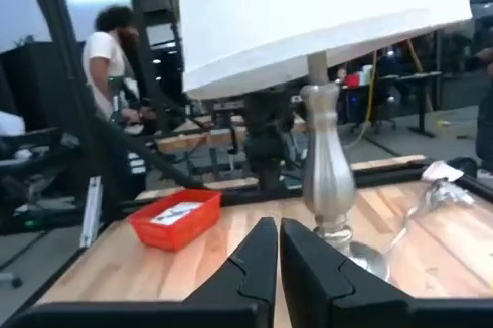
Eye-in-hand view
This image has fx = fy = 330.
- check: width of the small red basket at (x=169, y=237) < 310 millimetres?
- Yep.
